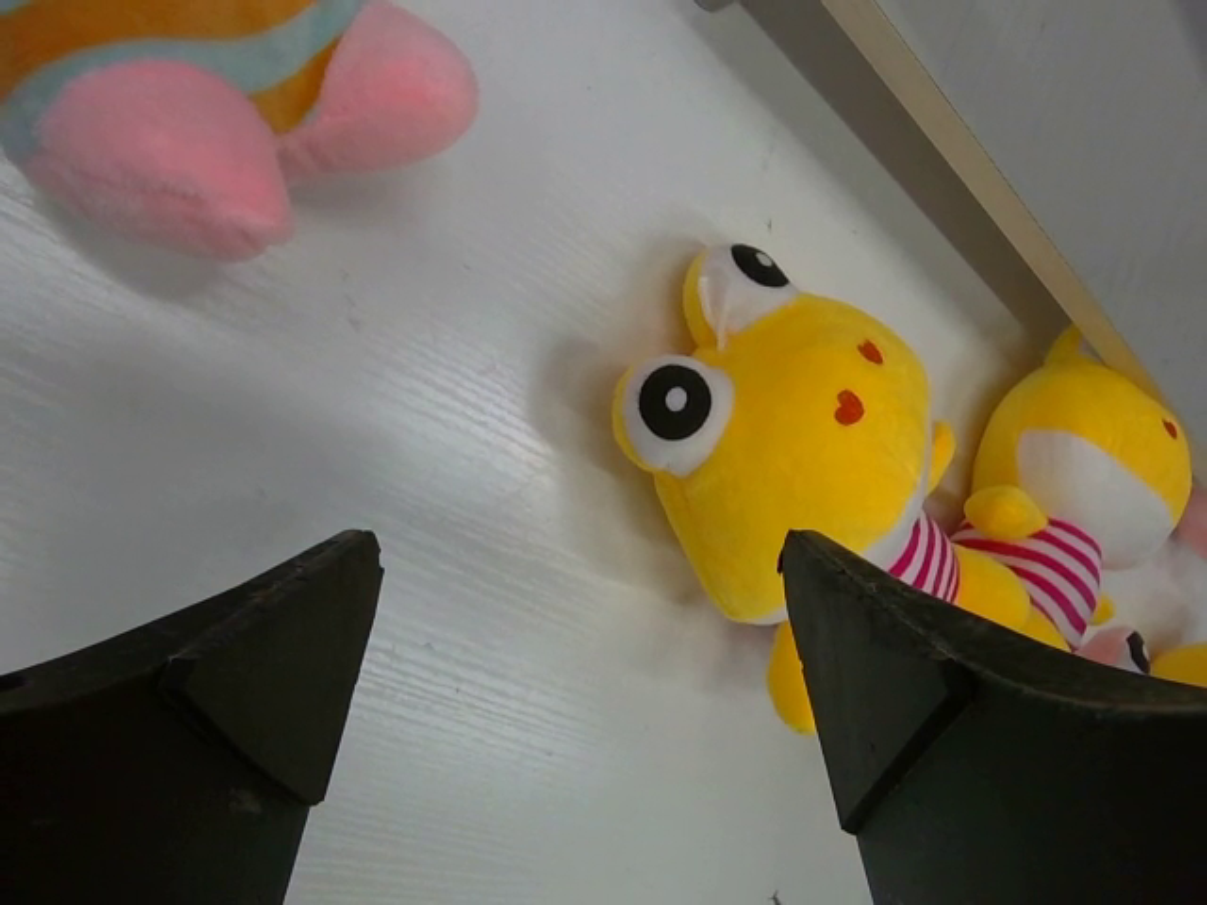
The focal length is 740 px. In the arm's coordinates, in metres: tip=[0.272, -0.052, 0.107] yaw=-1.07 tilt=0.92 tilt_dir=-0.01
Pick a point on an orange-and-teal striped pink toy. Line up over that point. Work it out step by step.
Orange-and-teal striped pink toy: pixel (165, 117)
Spot straight below the gripper: (417, 482)
Gap right in the image ≈ -0.067 m
Gap up in the image ≈ 0.076 m
Image right, in the arm's axes = (cos(yaw), sin(yaw)) = (cos(-1.07), sin(-1.07)) = (0.480, -0.877)
Image up, in the arm's axes = (-sin(yaw), cos(yaw)) = (0.877, 0.480)
Move = gap right · image right + gap up · image up = -0.067 · (0.480, -0.877) + 0.076 · (0.877, 0.480) = (0.034, 0.095) m
New position = tip + move = (0.272, -0.052) + (0.034, 0.095) = (0.306, 0.043) m
Length of the move = √(0.034² + 0.095²) = 0.101 m
Already lined up (within 0.02 m)? 0.101 ≥ 0.02, so no
